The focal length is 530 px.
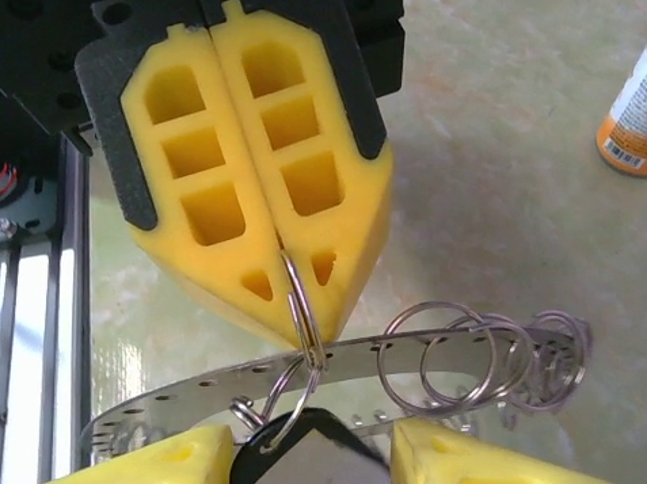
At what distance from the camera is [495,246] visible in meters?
0.35

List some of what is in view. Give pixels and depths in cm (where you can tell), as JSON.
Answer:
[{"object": "keyring", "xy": [434, 351]}, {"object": "dark-tagged key", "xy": [312, 473], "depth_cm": 9.1}]

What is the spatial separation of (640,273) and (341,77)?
313 mm

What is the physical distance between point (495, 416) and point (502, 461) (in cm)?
24.2

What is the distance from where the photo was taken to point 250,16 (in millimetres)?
99

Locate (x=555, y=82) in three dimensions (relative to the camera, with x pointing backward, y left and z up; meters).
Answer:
(-0.427, -0.185, 0.128)

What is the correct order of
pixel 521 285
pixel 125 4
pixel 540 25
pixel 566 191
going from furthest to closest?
pixel 540 25 > pixel 566 191 > pixel 521 285 > pixel 125 4

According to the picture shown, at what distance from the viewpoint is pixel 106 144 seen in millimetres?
95

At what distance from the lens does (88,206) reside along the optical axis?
1.267ft

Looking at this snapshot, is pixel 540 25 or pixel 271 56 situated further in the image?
pixel 540 25

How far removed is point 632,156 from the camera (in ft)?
1.18

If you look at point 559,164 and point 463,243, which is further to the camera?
point 559,164

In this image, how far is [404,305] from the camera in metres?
0.33

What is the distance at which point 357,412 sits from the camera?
300mm

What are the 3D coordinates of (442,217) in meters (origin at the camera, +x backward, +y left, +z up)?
(-0.365, -0.081, 0.017)

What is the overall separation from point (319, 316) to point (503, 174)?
32.0 cm

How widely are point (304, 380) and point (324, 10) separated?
0.07 meters

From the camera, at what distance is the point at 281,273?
9.5cm
